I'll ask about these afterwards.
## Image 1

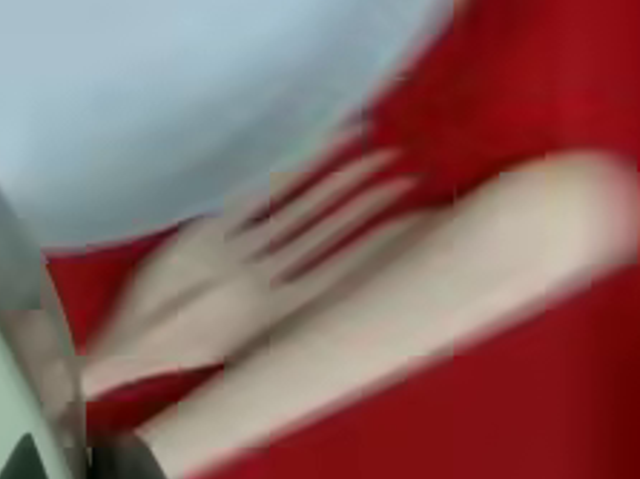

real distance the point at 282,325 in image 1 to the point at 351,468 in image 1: 29 millimeters
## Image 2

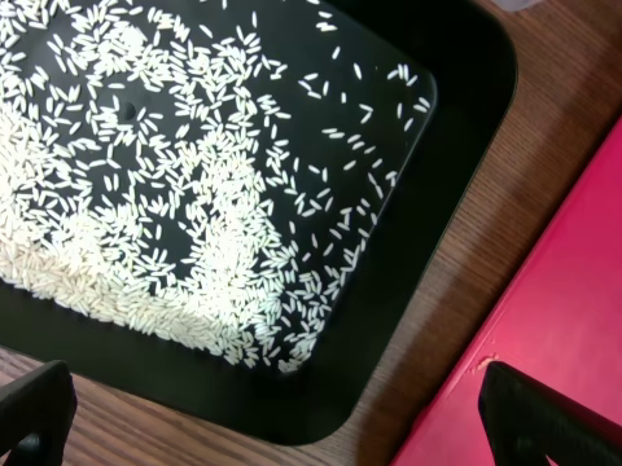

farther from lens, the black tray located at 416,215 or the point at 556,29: the point at 556,29
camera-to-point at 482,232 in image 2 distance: 225 millimeters
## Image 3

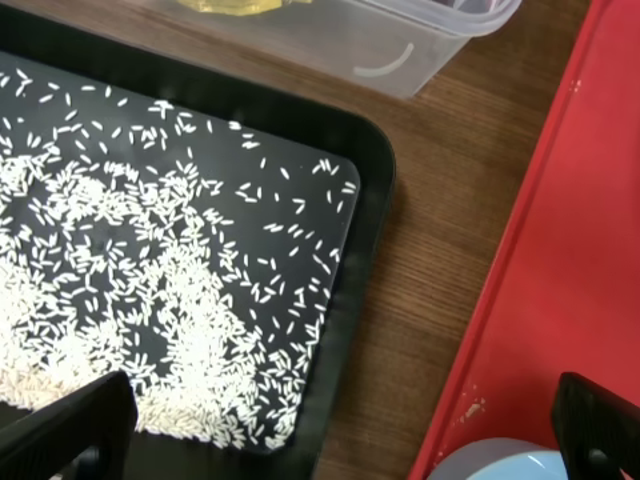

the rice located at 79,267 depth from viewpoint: 225 millimeters
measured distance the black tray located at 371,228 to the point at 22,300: 177 millimeters
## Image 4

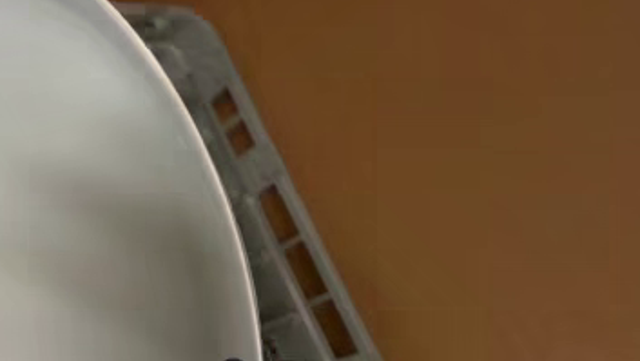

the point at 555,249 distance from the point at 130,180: 368 millimeters
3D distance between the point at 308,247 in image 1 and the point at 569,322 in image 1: 44 millimeters
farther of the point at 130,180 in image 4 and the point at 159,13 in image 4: the point at 159,13 in image 4
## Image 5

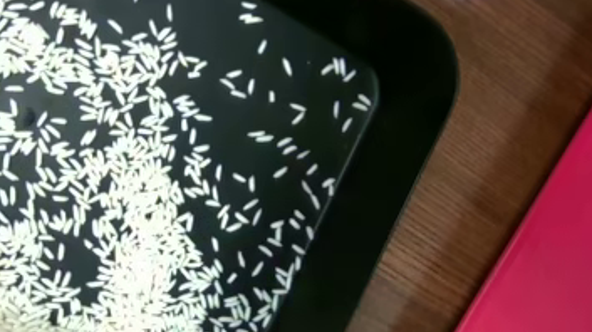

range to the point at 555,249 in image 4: 426 millimeters
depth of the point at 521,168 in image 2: 225 millimeters
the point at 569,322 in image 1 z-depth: 174 millimeters
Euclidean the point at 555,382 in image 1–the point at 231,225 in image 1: 60 millimeters
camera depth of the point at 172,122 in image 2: 174 millimeters
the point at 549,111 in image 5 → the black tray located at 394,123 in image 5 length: 88 millimeters
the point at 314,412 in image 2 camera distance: 181 millimeters
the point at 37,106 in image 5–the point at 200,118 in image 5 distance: 61 millimeters
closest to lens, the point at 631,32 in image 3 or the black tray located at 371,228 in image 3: the black tray located at 371,228 in image 3
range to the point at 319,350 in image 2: 205 millimeters
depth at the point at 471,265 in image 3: 242 millimeters
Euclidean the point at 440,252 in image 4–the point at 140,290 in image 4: 363 millimeters
